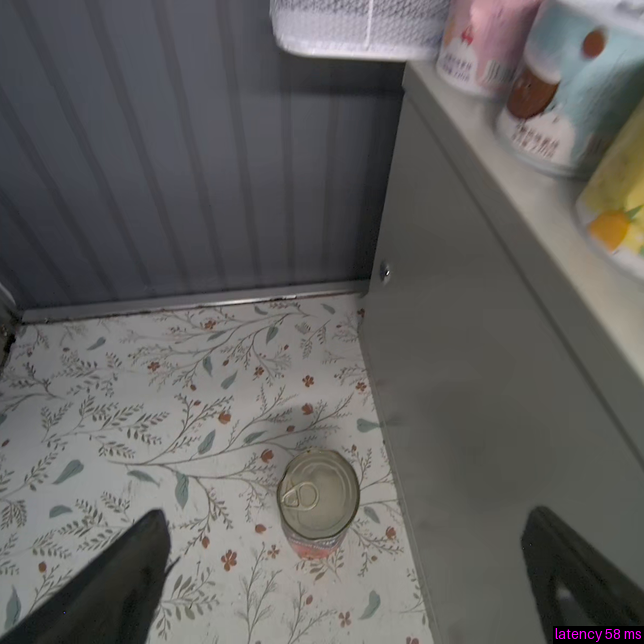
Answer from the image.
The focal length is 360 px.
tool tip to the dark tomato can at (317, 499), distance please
about 0.246 metres
